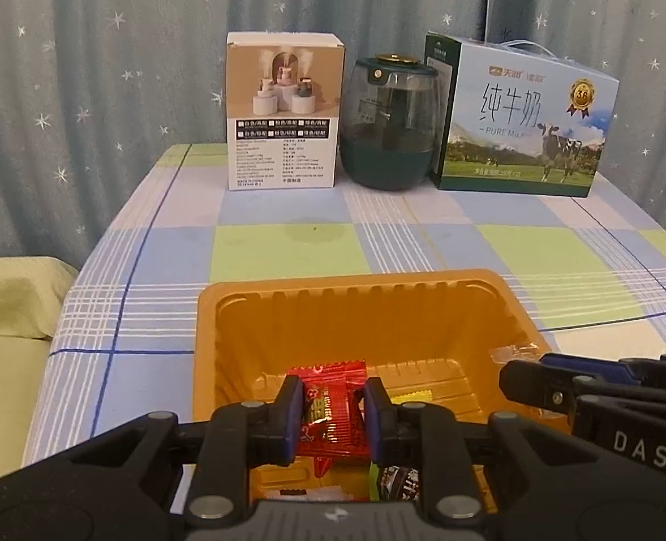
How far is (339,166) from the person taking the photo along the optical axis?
1.911 feet

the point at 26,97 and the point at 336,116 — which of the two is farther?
the point at 26,97

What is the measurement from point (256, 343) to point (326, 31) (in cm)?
59.9

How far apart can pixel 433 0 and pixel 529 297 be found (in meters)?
0.467

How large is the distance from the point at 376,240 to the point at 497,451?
36.9cm

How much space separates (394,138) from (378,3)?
32.5 centimetres

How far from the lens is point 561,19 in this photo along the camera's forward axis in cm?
60.2

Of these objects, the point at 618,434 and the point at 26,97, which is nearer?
the point at 618,434

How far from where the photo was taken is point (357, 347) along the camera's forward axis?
11.72 inches

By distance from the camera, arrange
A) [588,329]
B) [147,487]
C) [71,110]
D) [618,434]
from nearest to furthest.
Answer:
[147,487] < [618,434] < [588,329] < [71,110]

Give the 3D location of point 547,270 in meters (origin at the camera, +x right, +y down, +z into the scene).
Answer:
(0.235, -0.002, 0.423)

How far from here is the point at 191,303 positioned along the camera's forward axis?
1.143 feet

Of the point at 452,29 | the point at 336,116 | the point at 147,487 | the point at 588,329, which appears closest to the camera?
the point at 147,487

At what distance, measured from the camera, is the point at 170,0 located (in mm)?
542

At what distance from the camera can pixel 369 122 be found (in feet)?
1.616

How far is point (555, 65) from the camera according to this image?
46.4 centimetres

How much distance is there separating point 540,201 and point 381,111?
0.274 meters

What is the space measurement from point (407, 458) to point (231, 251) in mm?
345

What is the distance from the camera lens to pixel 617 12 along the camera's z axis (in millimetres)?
576

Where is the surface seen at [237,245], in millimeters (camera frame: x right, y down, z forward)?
(-97, -26, 421)

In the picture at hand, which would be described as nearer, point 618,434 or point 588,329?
point 618,434

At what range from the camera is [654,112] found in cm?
70.3

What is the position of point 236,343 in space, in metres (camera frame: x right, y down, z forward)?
(-0.063, 0.047, 0.268)
